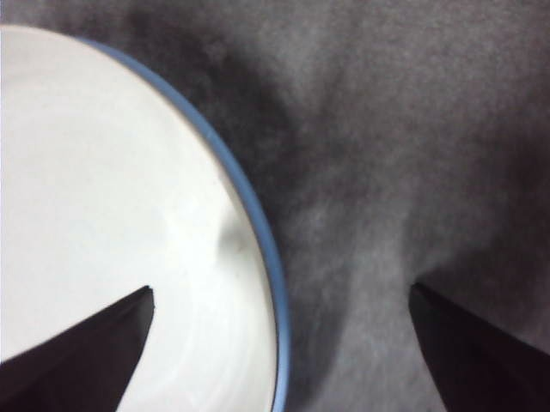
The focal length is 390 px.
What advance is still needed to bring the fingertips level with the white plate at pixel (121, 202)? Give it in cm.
Around 4.0 cm
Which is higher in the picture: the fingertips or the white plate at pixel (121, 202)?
The white plate at pixel (121, 202)
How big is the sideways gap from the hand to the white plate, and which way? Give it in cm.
6.5 cm left
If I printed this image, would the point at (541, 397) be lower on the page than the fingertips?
Yes
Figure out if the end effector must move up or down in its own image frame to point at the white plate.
Up
